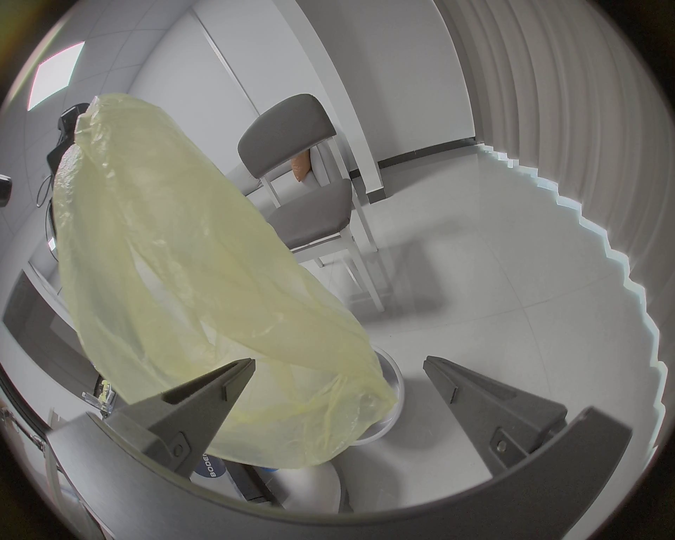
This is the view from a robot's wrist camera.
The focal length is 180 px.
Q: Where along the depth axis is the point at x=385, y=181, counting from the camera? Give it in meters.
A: The distance from the camera to the point at x=385, y=181 is 1.51 m.
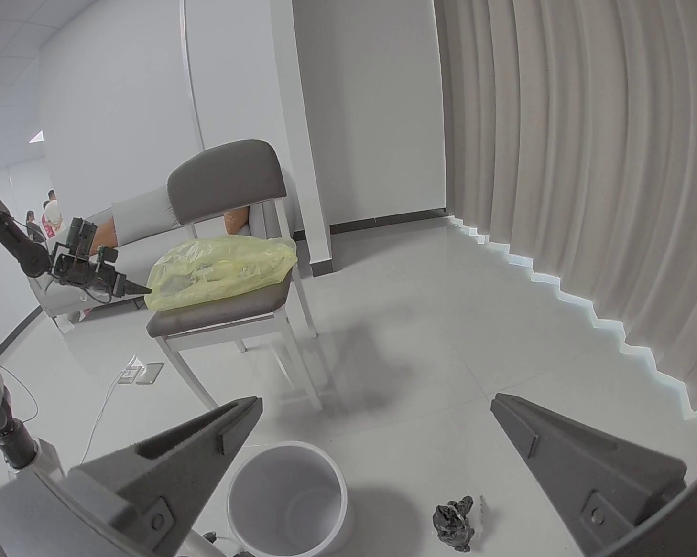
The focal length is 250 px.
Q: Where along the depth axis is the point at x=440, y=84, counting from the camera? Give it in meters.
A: The distance from the camera to the point at x=440, y=84 is 1.66 m.
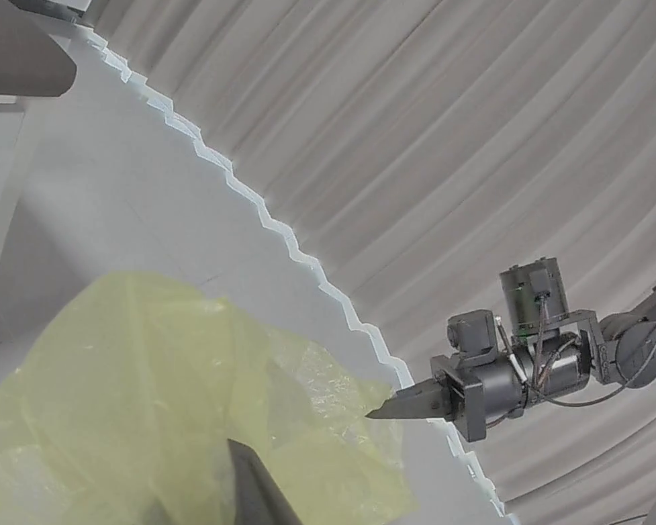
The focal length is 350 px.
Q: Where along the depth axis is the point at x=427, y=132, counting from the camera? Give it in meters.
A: The distance from the camera to the point at x=427, y=132 is 1.27 m.
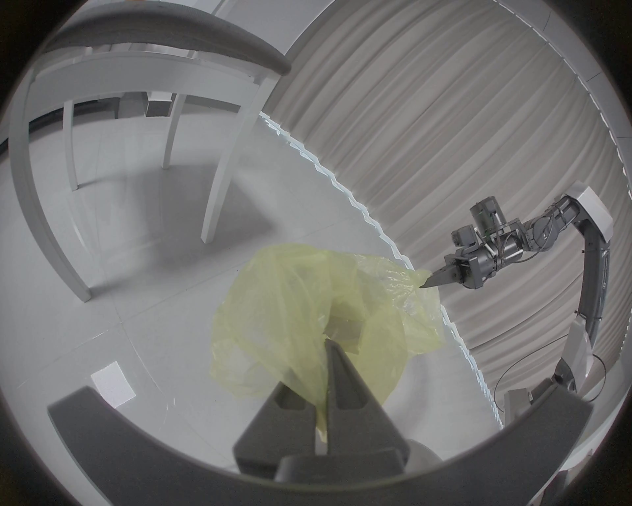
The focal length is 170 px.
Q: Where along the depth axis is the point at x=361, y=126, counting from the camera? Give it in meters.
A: The distance from the camera to the point at x=361, y=126 is 1.15 m.
